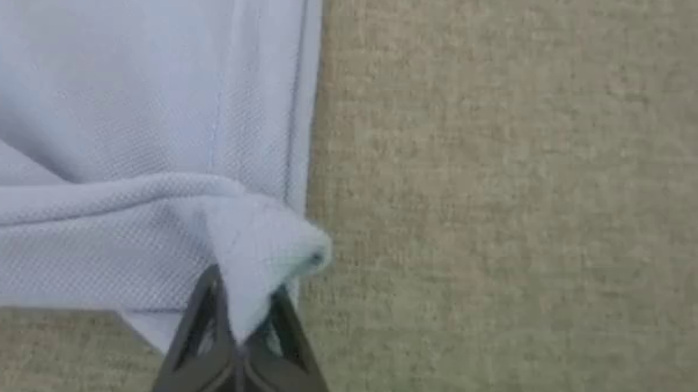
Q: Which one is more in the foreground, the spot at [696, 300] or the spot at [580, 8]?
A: the spot at [696, 300]
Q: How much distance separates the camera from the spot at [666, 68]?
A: Its depth is about 15.4 centimetres.
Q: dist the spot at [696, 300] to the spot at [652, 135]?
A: approx 3.8 centimetres
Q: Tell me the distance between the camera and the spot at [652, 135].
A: The camera is 14.7 centimetres from the spot at [652, 135].
